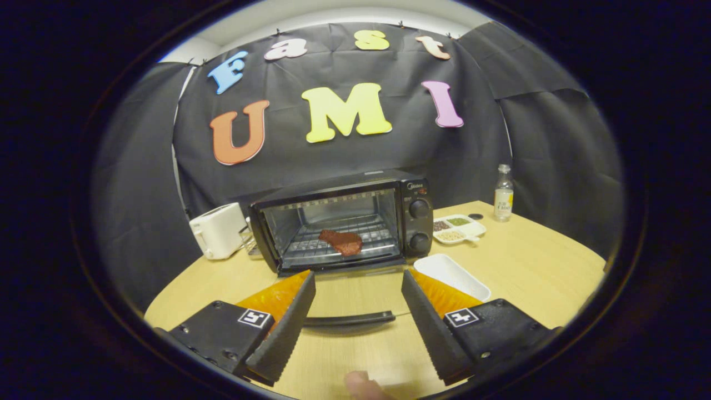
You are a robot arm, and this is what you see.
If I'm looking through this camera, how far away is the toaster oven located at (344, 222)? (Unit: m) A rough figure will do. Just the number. 0.51
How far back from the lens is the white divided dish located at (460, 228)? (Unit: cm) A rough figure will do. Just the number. 42
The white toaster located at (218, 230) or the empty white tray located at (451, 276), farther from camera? white toaster
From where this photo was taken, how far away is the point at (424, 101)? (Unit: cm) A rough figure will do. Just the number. 64
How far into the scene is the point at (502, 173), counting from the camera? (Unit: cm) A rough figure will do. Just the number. 40
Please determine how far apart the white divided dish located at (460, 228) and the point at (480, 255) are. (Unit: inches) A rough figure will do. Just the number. 4
